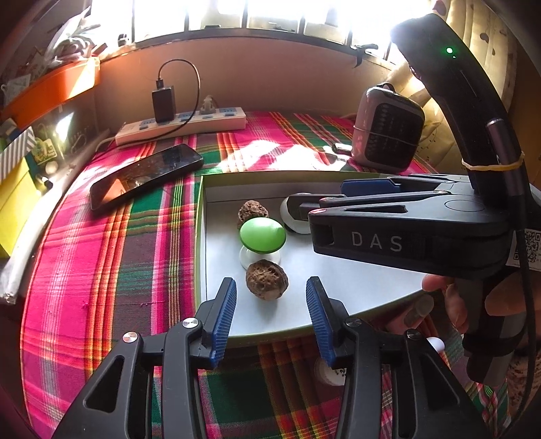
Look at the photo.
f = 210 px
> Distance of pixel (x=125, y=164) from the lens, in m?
0.259 meters
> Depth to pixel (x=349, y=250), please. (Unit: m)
0.080 meters
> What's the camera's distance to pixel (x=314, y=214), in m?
0.088 meters
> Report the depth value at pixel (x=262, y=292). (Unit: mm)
129 millimeters
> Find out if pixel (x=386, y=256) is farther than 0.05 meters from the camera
Yes
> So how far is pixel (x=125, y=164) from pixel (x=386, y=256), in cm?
35.1 centimeters
